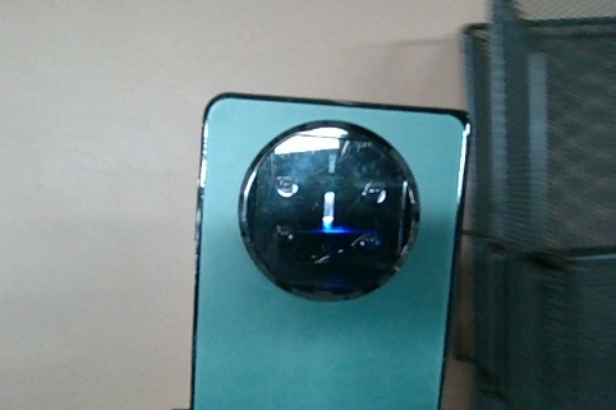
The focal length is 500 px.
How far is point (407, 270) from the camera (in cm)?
13.4
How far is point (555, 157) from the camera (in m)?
0.337
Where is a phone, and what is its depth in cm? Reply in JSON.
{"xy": [329, 201], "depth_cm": 13.0}
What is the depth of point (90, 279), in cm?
33.5
